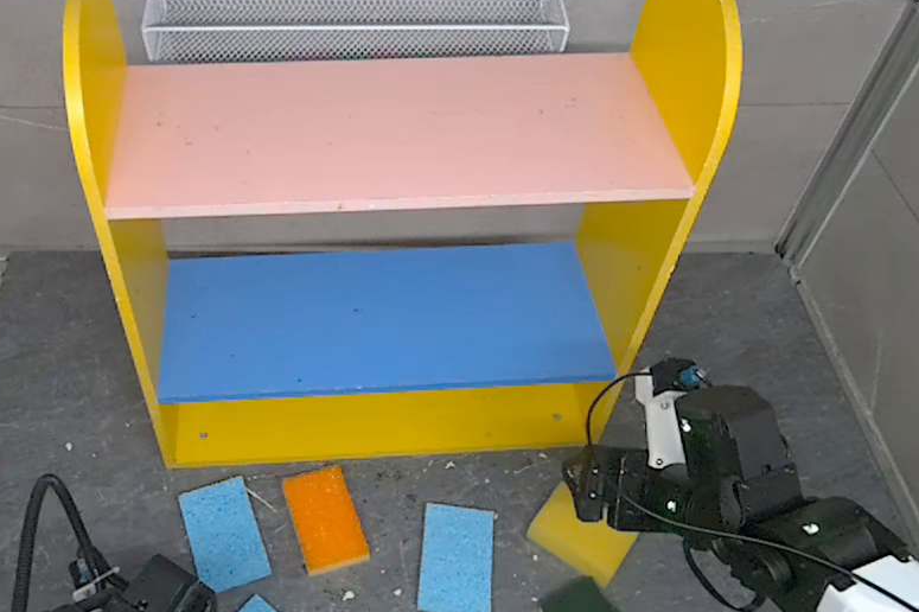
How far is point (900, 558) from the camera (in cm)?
54.3
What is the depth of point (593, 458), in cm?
73.2
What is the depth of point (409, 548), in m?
0.947
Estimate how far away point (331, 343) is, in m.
0.937
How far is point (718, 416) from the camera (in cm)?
60.9
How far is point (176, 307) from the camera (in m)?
0.983
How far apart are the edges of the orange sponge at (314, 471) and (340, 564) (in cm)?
10.9
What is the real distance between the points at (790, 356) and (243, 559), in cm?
74.6
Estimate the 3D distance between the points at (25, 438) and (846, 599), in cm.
85.8
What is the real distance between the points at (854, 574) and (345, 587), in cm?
51.0
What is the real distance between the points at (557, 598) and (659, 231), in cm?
40.4
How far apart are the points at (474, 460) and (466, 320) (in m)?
0.178
